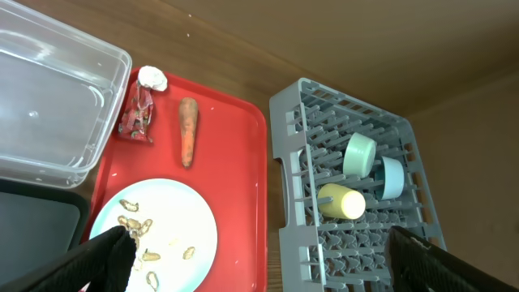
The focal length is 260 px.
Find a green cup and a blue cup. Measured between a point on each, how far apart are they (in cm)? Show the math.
Green cup: pixel (359, 154), depth ≈ 61.0 cm
Blue cup: pixel (392, 176), depth ≈ 63.8 cm
Gap across the image ≈ 10.5 cm
Depth gap = 63.8 − 61.0 = 2.8 cm
Distance = √(gap across the image² + depth gap²) = √(10.5² + 2.8²) = 10.9 cm
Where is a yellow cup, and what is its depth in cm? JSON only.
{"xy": [342, 201], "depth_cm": 51.8}
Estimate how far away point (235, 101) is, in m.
0.573
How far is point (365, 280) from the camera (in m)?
0.540
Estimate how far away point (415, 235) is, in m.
0.081
